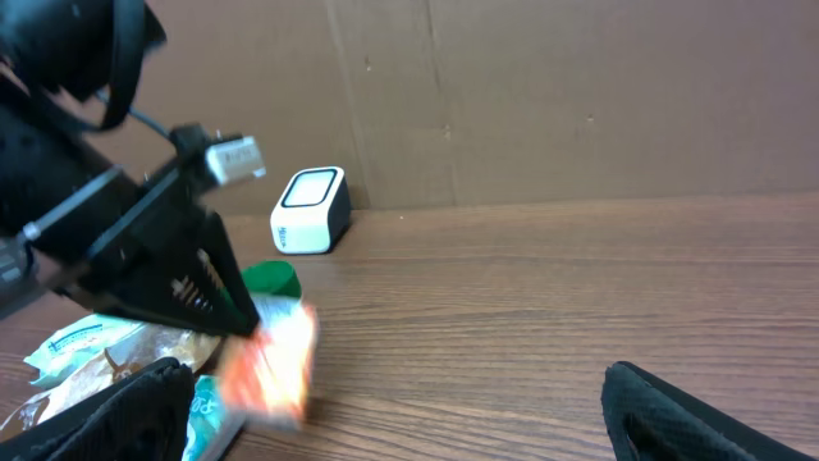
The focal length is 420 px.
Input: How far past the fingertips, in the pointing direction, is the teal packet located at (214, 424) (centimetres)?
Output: Approximately 14.5cm.
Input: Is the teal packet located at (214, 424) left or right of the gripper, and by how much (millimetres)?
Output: Something like 143mm left.
